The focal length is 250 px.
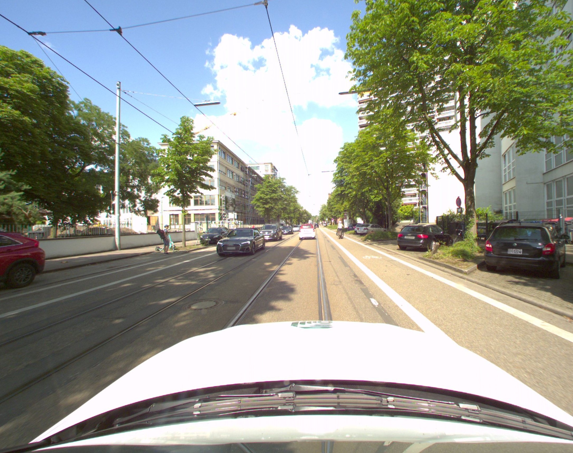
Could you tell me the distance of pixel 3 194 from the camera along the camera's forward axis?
55.1ft

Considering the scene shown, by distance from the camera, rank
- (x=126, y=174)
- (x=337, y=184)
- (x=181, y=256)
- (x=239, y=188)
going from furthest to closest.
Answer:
1. (x=239, y=188)
2. (x=337, y=184)
3. (x=126, y=174)
4. (x=181, y=256)

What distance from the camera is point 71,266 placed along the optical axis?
11616 millimetres

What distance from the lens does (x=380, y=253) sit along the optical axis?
40.1 feet

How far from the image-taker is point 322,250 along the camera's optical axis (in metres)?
14.5

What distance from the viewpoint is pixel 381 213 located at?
43.3m

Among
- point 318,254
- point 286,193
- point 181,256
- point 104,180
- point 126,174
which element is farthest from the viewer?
point 286,193

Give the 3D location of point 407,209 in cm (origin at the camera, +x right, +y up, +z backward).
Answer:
(2751, 379, -5516)

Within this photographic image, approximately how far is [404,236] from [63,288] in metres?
13.5

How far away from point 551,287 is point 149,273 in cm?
1143

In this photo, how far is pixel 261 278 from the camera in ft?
24.5

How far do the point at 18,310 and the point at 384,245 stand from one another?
1589 cm

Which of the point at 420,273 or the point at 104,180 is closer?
the point at 420,273

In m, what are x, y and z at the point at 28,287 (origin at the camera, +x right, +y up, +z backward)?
(-7.42, -1.74, -8.11)

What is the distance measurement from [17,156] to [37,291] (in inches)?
661

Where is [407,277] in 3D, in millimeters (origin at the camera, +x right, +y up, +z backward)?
(3428, -1418, -6917)

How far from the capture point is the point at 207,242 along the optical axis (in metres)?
21.7

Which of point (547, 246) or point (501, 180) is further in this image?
point (501, 180)

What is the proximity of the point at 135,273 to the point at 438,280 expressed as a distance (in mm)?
9836

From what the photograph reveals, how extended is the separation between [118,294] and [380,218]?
41.2 metres

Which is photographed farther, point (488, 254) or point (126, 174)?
point (126, 174)

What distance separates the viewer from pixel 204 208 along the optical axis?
200ft

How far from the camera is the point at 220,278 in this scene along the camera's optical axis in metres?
7.74
